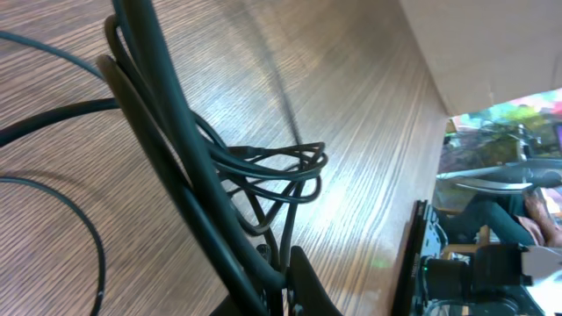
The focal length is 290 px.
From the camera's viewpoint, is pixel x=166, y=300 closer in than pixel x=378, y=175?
Yes
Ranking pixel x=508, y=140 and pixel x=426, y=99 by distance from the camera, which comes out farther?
Pixel x=508, y=140
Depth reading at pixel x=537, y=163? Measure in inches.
70.1 inches
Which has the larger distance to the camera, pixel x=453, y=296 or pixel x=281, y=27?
Pixel x=453, y=296
